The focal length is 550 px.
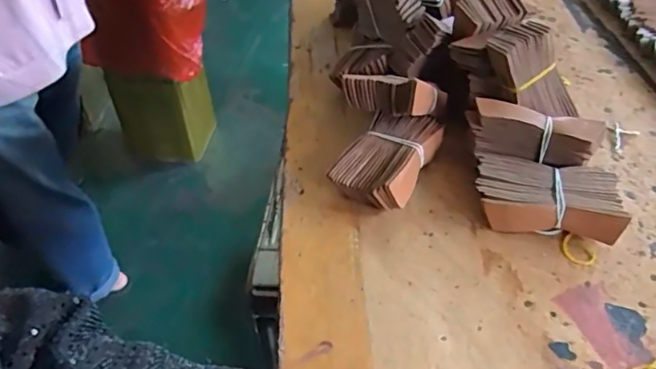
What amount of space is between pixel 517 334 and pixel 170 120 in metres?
1.53

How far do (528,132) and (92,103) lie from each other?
1.71 m

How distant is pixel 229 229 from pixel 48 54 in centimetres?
83.7

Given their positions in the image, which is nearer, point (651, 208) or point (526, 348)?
point (526, 348)

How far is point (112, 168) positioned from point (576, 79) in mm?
1647

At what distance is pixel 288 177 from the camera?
1.800 ft

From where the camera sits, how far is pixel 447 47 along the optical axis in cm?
57.6

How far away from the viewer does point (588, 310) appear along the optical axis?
0.43 m

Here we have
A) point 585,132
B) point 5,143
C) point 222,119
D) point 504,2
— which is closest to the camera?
point 585,132

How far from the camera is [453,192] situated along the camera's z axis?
20.70 inches

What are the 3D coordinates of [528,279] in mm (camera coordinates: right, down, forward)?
(168, 79, 446)

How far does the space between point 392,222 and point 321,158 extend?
107 millimetres

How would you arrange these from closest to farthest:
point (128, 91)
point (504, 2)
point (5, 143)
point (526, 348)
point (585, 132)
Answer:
point (526, 348) < point (585, 132) < point (504, 2) < point (5, 143) < point (128, 91)

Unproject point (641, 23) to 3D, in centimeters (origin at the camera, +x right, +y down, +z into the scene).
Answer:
(43.6, -22.4, 71.1)

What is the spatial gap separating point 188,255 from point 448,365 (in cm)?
135.5

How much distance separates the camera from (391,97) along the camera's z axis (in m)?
0.54

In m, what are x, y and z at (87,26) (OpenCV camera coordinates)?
(-0.429, -0.288, 1.034)

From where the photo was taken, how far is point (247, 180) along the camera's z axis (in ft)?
5.84

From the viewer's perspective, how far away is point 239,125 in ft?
6.61

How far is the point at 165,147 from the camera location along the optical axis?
1.84 m

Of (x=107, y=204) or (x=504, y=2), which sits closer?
(x=504, y=2)

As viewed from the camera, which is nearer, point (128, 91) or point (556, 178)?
point (556, 178)

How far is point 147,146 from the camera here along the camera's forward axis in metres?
1.89
